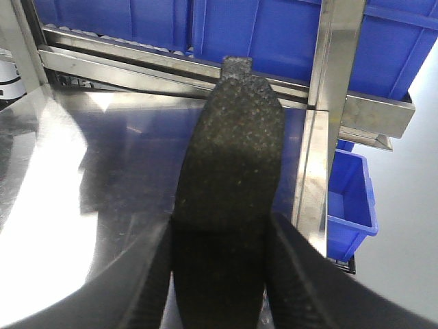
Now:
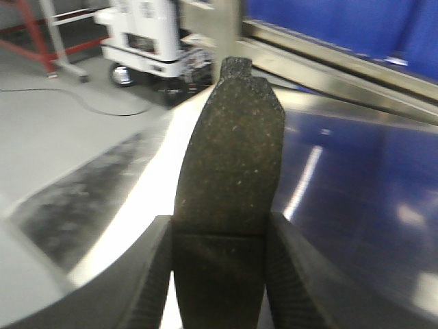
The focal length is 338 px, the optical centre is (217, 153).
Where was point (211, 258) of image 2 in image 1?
moved
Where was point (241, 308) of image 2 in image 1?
moved
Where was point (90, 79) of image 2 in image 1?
out of view
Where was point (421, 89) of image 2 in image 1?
[207, 70]
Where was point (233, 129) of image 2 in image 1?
moved
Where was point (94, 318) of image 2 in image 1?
on the gripper
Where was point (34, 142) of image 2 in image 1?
out of view
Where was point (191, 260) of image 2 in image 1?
moved
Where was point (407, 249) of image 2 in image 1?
hidden
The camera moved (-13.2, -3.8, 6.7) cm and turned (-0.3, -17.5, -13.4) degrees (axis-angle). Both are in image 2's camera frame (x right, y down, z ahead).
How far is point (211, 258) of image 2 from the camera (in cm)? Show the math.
Same point in image 1: it moved, so can't triangulate
Estimated depth ≈ 12.3 cm
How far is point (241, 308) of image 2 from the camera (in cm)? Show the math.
Same point in image 1: it moved, so can't triangulate
Estimated depth ≈ 12.7 cm
